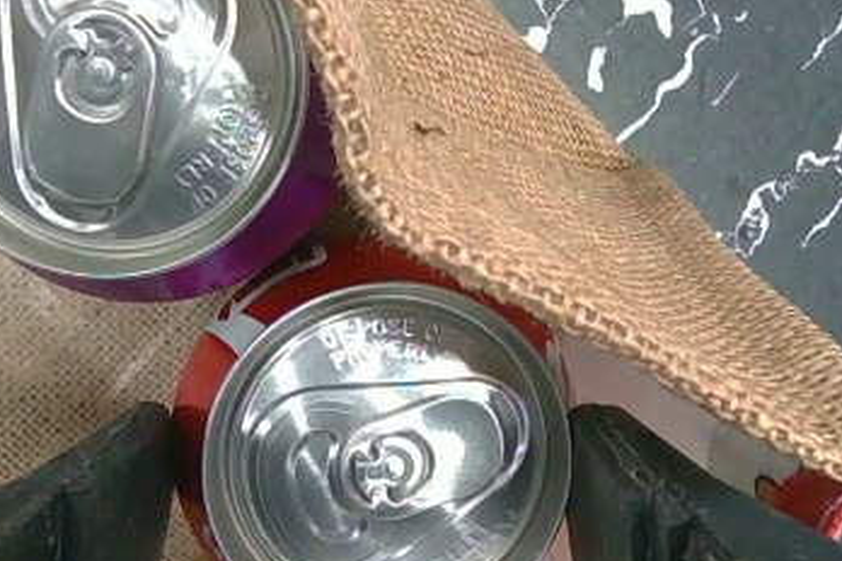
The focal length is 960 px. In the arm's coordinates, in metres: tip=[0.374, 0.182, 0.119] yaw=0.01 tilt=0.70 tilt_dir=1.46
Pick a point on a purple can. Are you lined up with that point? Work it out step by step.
Purple can: at (105, 93)
Where the gripper would land if lowered vertically: (376, 420)
Gap right in the image: about -0.037 m
Gap up in the image: about 0.049 m
Image right, in the arm's axes = (cos(yaw), sin(yaw)) = (cos(0.01), sin(0.01)) = (1.000, 0.010)
Image up, in the arm's axes = (-sin(yaw), cos(yaw)) = (-0.010, 1.000)
Move = gap right * image right + gap up * image up = -0.037 * (1.000, 0.010) + 0.049 * (-0.010, 1.000) = (-0.037, 0.049) m
Target = tip + move = (0.374, 0.182) + (-0.037, 0.049) = (0.337, 0.231) m
Distance to move = sqrt((-0.037)^2 + 0.049^2) = 0.061 m
Lined up (within 0.02 m)? 0.061 >= 0.02, so no
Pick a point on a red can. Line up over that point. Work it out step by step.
Red can: at (368, 412)
Where the gripper would land if lowered vertically: (376, 420)
Gap right in the image: about -0.002 m
Gap up in the image: about 0.006 m
Image right, in the arm's axes = (cos(yaw), sin(yaw)) = (cos(0.01), sin(0.01)) = (1.000, 0.010)
Image up, in the arm's axes = (-sin(yaw), cos(yaw)) = (-0.010, 1.000)
Move = gap right * image right + gap up * image up = -0.002 * (1.000, 0.010) + 0.006 * (-0.010, 1.000) = (-0.002, 0.006) m
Target = tip + move = (0.374, 0.182) + (-0.002, 0.006) = (0.372, 0.188) m
Distance to move = sqrt((-0.002)^2 + 0.006^2) = 0.006 m
Lined up before moving (within 0.02 m)? 0.006 < 0.02, so yes
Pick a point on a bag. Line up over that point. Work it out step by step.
Bag: at (20, 376)
Where the gripper would land if lowered vertically: (376, 420)
Gap right in the image: about -0.082 m
Gap up in the image: about -0.016 m (measured in the arm's xy plane; from this camera angle, the point appears above the landing spot)
Image right, in the arm's axes = (cos(yaw), sin(yaw)) = (cos(0.01), sin(0.01)) = (1.000, 0.010)
Image up, in the arm's axes = (-sin(yaw), cos(yaw)) = (-0.010, 1.000)
Move = gap right * image right + gap up * image up = -0.082 * (1.000, 0.010) + (-0.016) * (-0.010, 1.000) = (-0.082, -0.017) m
Target = tip + move = (0.374, 0.182) + (-0.082, -0.017) = (0.292, 0.165) m
Distance to move = sqrt((-0.082)^2 + (-0.017)^2) = 0.084 m
Lined up before moving (within 0.02 m)? 0.084 >= 0.02, so no
